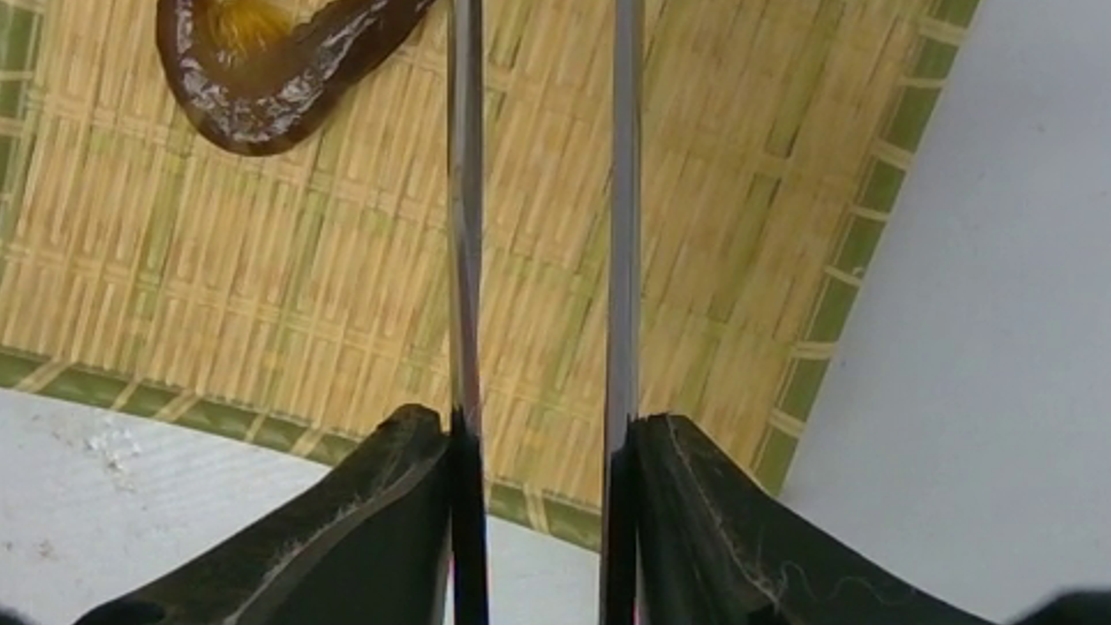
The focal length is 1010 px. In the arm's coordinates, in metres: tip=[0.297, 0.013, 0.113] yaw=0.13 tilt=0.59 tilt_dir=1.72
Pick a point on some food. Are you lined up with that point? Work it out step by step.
Food: pixel (259, 72)
Where the gripper would land: (550, 258)
Gap right in the picture ≈ -0.066 m
Gap up in the picture ≈ 0.045 m
Picture right, in the arm's axes = (cos(yaw), sin(yaw)) = (cos(0.13), sin(0.13)) = (0.992, 0.130)
Picture up, in the arm's axes = (-sin(yaw), cos(yaw)) = (-0.130, 0.992)
Move = gap right · picture right + gap up · picture up = -0.066 · (0.992, 0.130) + 0.045 · (-0.130, 0.992) = (-0.071, 0.036) m
Goal = tip + move = (0.297, 0.013) + (-0.071, 0.036) = (0.226, 0.049) m
Distance to move = √((-0.071)² + 0.036²) = 0.080 m
Lined up (within 0.02 m)? 0.080 ≥ 0.02, so no
